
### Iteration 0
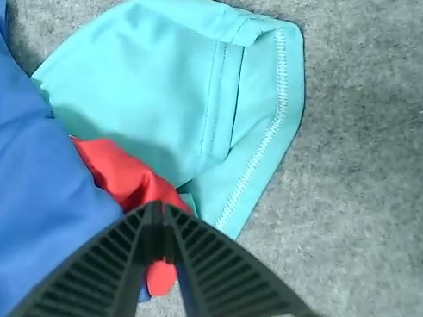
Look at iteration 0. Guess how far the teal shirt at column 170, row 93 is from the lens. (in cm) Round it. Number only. 22
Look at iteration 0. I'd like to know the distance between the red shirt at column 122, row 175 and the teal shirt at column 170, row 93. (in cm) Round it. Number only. 6

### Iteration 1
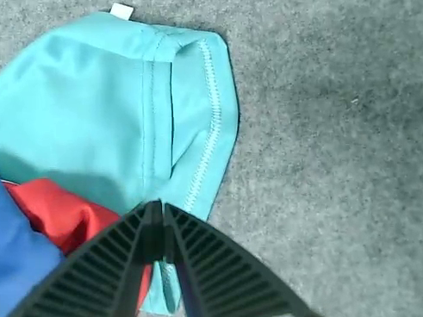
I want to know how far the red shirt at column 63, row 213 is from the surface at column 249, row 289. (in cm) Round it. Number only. 12
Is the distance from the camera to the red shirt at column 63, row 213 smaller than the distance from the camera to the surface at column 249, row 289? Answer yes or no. no
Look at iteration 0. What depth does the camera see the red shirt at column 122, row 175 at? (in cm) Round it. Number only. 19

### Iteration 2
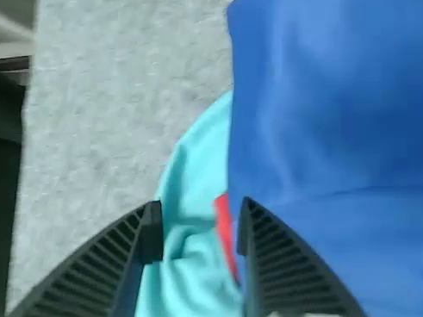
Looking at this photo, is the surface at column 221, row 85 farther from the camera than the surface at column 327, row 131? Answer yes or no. yes

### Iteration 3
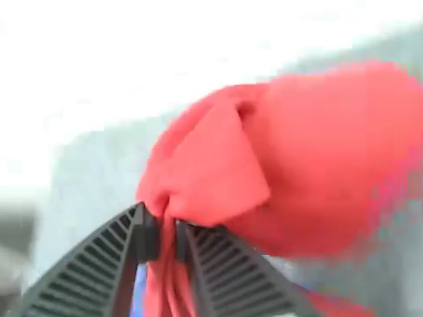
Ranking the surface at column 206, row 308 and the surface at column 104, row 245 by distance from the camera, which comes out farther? surface at column 104, row 245
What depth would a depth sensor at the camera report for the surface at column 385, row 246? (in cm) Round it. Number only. 32
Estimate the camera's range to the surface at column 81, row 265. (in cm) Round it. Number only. 10
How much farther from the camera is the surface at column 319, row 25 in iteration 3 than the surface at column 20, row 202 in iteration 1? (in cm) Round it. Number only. 20

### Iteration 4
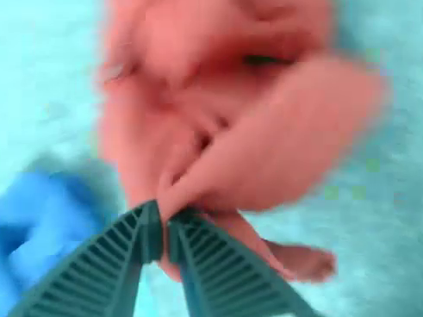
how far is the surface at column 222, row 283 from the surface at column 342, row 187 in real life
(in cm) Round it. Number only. 18

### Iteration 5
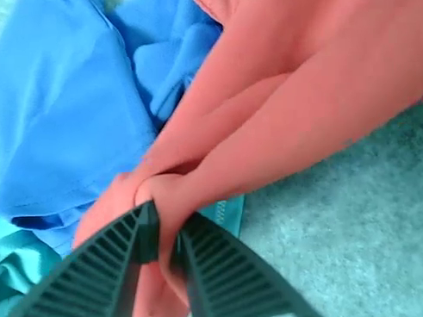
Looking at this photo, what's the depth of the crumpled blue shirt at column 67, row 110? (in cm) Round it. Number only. 20
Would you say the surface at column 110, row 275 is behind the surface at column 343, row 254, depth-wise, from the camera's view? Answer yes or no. no
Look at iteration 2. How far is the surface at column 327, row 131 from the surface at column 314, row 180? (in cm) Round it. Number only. 3
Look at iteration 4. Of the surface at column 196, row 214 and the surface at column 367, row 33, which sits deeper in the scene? surface at column 367, row 33
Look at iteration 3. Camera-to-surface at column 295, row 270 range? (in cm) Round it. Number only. 33
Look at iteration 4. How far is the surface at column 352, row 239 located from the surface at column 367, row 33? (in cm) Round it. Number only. 13
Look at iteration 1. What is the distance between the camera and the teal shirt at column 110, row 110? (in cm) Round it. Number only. 21
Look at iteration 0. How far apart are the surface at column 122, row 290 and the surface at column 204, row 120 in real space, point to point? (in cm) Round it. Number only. 14
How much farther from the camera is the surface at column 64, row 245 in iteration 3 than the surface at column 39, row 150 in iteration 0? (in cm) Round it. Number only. 22
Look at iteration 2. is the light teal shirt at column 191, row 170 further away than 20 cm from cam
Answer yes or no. yes
